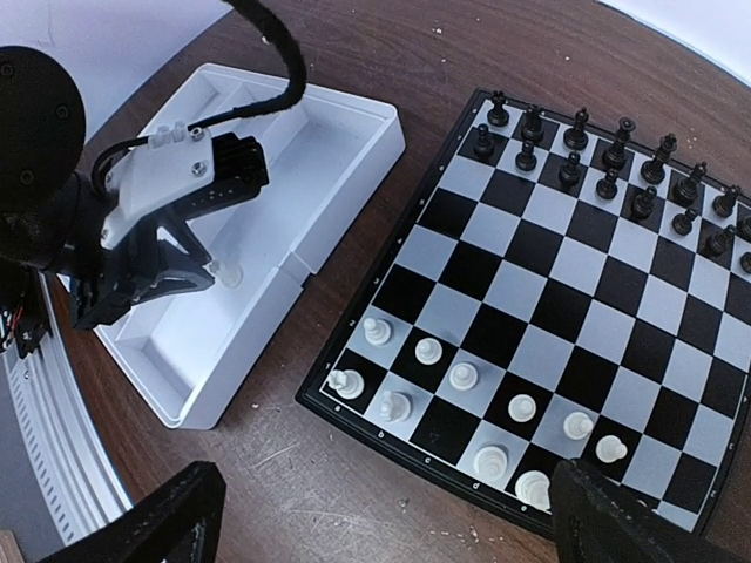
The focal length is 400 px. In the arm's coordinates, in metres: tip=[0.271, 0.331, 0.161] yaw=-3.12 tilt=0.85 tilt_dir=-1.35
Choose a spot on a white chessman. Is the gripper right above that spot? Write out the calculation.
White chessman: pixel (347, 381)
Where the gripper would land: (439, 464)
Offset right in the picture ≈ -0.050 m
Offset up in the picture ≈ 0.050 m
Picture right, in the arm's axes = (cos(yaw), sin(yaw)) = (cos(-3.12), sin(-3.12)) = (-1.000, -0.022)
Picture up, in the arm's axes = (-sin(yaw), cos(yaw)) = (0.022, -1.000)
Move = offset right × picture right + offset up × picture up = -0.050 × (-1.000, -0.022) + 0.050 × (0.022, -1.000) = (0.051, -0.049) m
Goal = tip + move = (0.271, 0.331) + (0.051, -0.049) = (0.322, 0.282) m
Length of the move = √(0.051² + (-0.049)²) = 0.071 m
Lined up (within 0.02 m)? 0.071 ≥ 0.02, so no
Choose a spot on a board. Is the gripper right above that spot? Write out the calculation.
Board: pixel (582, 307)
Where the gripper would land: (439, 464)
Offset right in the picture ≈ 0.094 m
Offset up in the picture ≈ 0.085 m
Picture right, in the arm's axes = (cos(yaw), sin(yaw)) = (cos(-3.12), sin(-3.12)) = (-1.000, -0.022)
Picture up, in the arm's axes = (-sin(yaw), cos(yaw)) = (0.022, -1.000)
Move = offset right × picture right + offset up × picture up = 0.094 × (-1.000, -0.022) + 0.085 × (0.022, -1.000) = (-0.092, -0.087) m
Goal = tip + move = (0.271, 0.331) + (-0.092, -0.087) = (0.179, 0.244) m
Length of the move = √((-0.092)² + (-0.087)²) = 0.127 m
Lined up (within 0.02 m)? 0.127 ≥ 0.02, so no
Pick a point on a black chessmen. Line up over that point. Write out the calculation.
Black chessmen: pixel (575, 137)
Where the gripper would land: (439, 464)
Offset right in the picture ≈ 0.118 m
Offset up in the picture ≈ 0.209 m
Picture right, in the arm's axes = (cos(yaw), sin(yaw)) = (cos(-3.12), sin(-3.12)) = (-1.000, -0.022)
Picture up, in the arm's axes = (-sin(yaw), cos(yaw)) = (0.022, -1.000)
Move = offset right × picture right + offset up × picture up = 0.118 × (-1.000, -0.022) + 0.209 × (0.022, -1.000) = (-0.113, -0.212) m
Goal = tip + move = (0.271, 0.331) + (-0.113, -0.212) = (0.158, 0.119) m
Length of the move = √((-0.113)² + (-0.212)²) = 0.240 m
Lined up before moving (within 0.02 m)? 0.240 ≥ 0.02, so no
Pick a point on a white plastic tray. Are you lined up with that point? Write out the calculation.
White plastic tray: pixel (185, 348)
Where the gripper would land: (439, 464)
Offset right in the picture ≈ -0.196 m
Offset up in the picture ≈ 0.080 m
Picture right, in the arm's axes = (cos(yaw), sin(yaw)) = (cos(-3.12), sin(-3.12)) = (-1.000, -0.022)
Picture up, in the arm's axes = (-sin(yaw), cos(yaw)) = (0.022, -1.000)
Move = offset right × picture right + offset up × picture up = -0.196 × (-1.000, -0.022) + 0.080 × (0.022, -1.000) = (0.198, -0.076) m
Goal = tip + move = (0.271, 0.331) + (0.198, -0.076) = (0.469, 0.255) m
Length of the move = √(0.198² + (-0.076)²) = 0.212 m
Lined up (within 0.02 m)? 0.212 ≥ 0.02, so no
